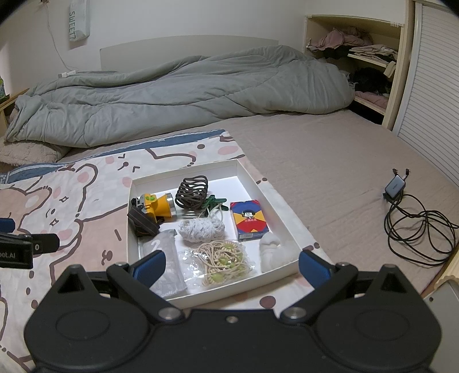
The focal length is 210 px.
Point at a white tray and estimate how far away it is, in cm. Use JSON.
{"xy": [230, 182], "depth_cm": 53.6}
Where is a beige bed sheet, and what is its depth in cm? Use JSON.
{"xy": [330, 165], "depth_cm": 63.3}
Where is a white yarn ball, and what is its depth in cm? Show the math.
Location: (200, 229)
Edges: (178, 229), (224, 229)
Span in pixels = 224 - 178 = 46 px
Real span ≈ 8.2 cm
Depth = focal length * real span / span in pixels = 210 * 8.2 / 46 = 37.4 cm
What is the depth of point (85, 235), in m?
0.382
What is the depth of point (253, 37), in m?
1.113
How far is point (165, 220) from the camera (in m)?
0.432
